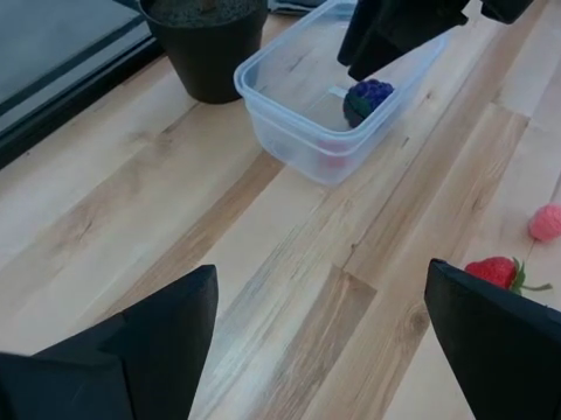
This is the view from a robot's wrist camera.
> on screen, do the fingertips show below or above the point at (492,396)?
above
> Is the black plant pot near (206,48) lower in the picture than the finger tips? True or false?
false
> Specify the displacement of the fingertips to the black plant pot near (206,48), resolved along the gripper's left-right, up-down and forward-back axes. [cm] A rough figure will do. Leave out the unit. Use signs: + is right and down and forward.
(-8, -8, 27)
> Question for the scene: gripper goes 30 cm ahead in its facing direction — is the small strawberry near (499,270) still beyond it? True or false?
false
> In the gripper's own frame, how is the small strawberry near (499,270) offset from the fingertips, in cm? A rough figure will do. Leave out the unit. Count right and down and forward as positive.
(15, 8, 15)
